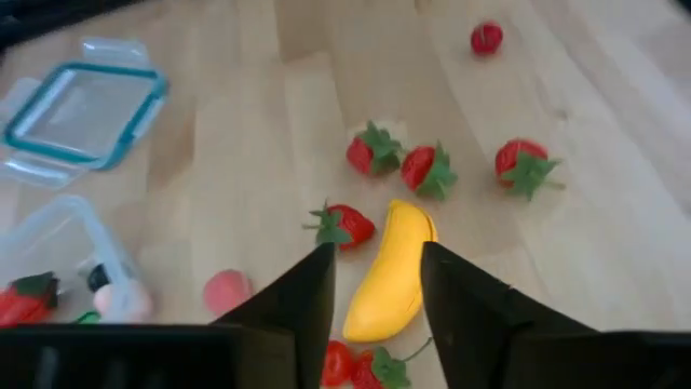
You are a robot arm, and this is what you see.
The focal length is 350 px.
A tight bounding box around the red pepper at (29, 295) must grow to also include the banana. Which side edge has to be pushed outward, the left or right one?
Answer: right
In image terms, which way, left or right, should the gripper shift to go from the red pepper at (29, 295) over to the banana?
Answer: right
